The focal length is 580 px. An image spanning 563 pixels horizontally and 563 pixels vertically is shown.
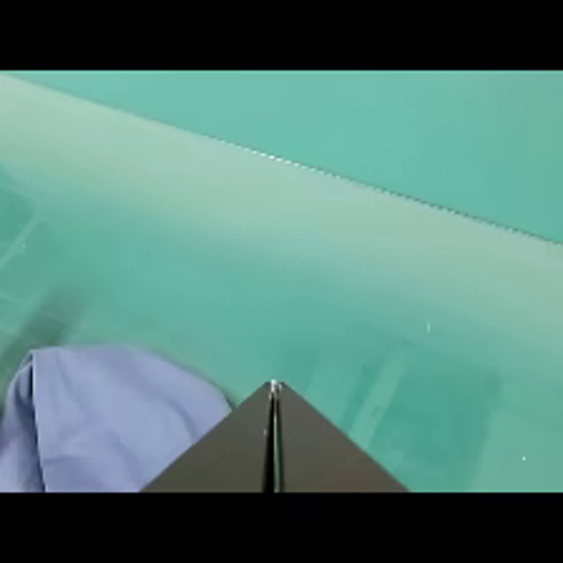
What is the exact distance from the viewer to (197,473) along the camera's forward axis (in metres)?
0.11

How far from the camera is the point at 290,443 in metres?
0.12

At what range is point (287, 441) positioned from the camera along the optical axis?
127mm

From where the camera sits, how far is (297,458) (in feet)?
0.39

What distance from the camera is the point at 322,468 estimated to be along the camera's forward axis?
0.11 m

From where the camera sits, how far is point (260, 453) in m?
0.12

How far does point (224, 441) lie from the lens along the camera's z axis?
125mm

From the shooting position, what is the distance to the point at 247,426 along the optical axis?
134 mm

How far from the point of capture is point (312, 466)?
11.2cm
